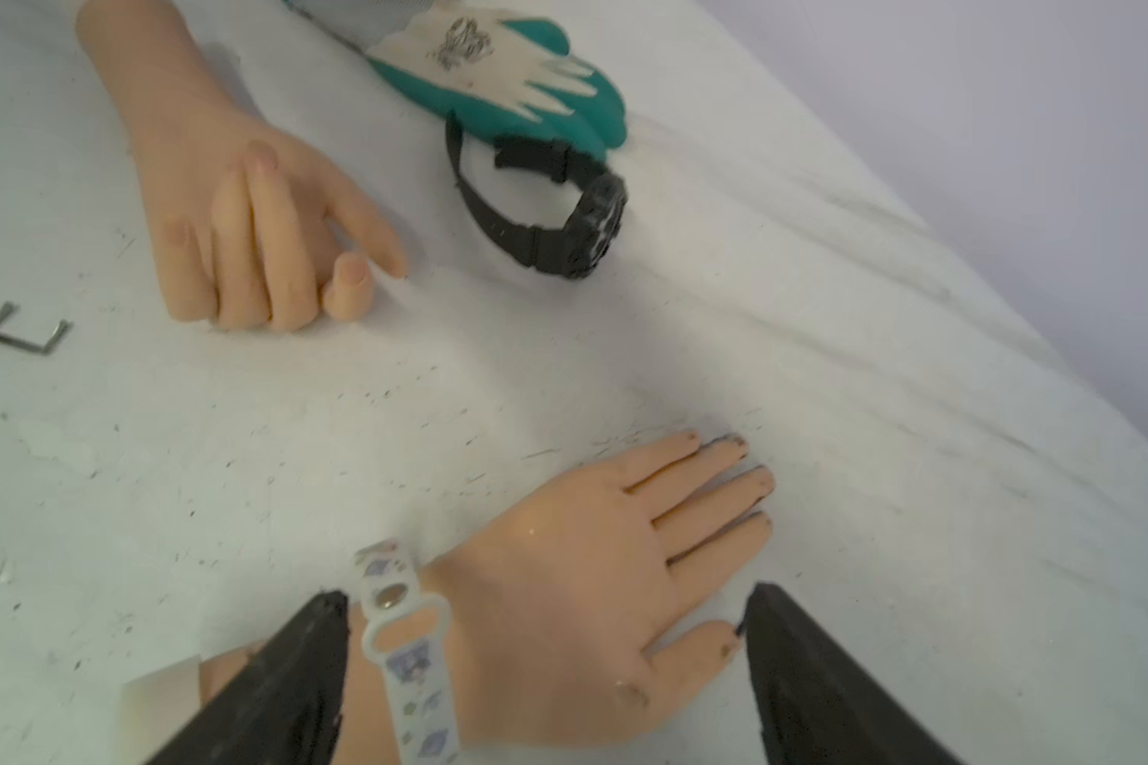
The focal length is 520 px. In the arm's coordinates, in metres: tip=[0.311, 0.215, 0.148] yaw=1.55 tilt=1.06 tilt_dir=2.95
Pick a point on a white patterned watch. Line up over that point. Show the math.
White patterned watch: at (417, 695)
Going straight down, the gripper lands at: (464, 641)
Offset right in the picture ≈ -0.017 m
Offset up in the picture ≈ -0.012 m
Picture right, in the arm's axes = (cos(yaw), sin(yaw)) = (cos(1.55), sin(1.55)) = (0.021, 1.000)
Picture up, in the arm's axes = (-sin(yaw), cos(yaw)) = (-1.000, 0.021)
Move = offset right × picture right + offset up × picture up = -0.017 × (0.021, 1.000) + (-0.012) × (-1.000, 0.021) = (0.012, -0.017) m
Goal = tip + move = (0.311, 0.215) + (0.012, -0.017) = (0.323, 0.198) m
Distance to move = √(0.012² + (-0.017)²) = 0.021 m
Already lined up (within 0.02 m)? 0.021 ≥ 0.02, so no
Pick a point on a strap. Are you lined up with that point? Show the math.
Strap: at (404, 631)
Going straight down, the gripper lands at: (464, 641)
Offset right in the picture ≈ -0.022 m
Offset up in the picture ≈ 0.000 m
Picture right, in the arm's axes = (cos(yaw), sin(yaw)) = (cos(1.55), sin(1.55)) = (0.021, 1.000)
Picture up, in the arm's axes = (-sin(yaw), cos(yaw)) = (-1.000, 0.021)
Move = offset right × picture right + offset up × picture up = -0.022 × (0.021, 1.000) + 0.000 × (-1.000, 0.021) = (0.000, -0.022) m
Goal = tip + move = (0.311, 0.215) + (0.000, -0.022) = (0.311, 0.193) m
Distance to move = √(0.000² + (-0.022)²) = 0.022 m
Lined up (within 0.02 m)? 0.022 ≥ 0.02, so no
